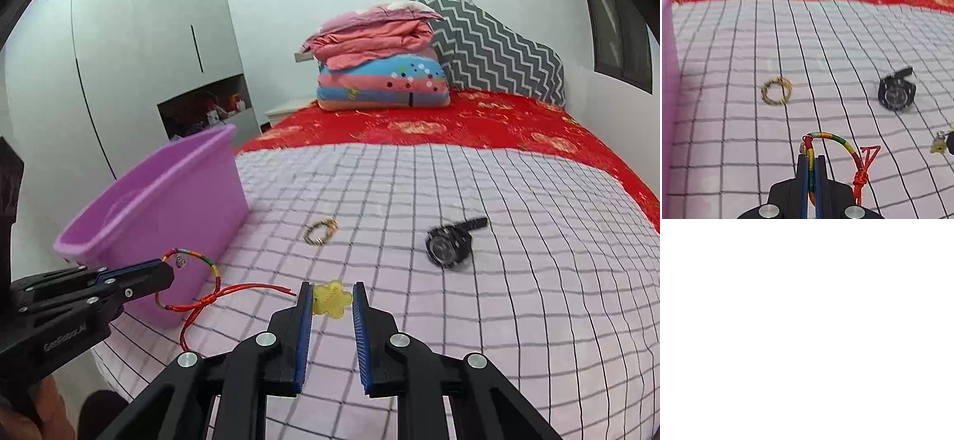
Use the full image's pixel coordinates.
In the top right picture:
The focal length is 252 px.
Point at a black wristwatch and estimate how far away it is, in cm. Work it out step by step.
Location: (897, 92)
Edge pixels: (877, 93), (916, 87)
Apparent size = sqrt((916 - 877)^2 + (93 - 87)^2) = 39 px
True size: about 6.8 cm
Distance = focal length * true size / apparent size = 252 * 6.8 / 39 = 43.9 cm
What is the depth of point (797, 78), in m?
0.448
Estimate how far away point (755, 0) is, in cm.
67.5
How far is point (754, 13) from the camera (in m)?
0.612
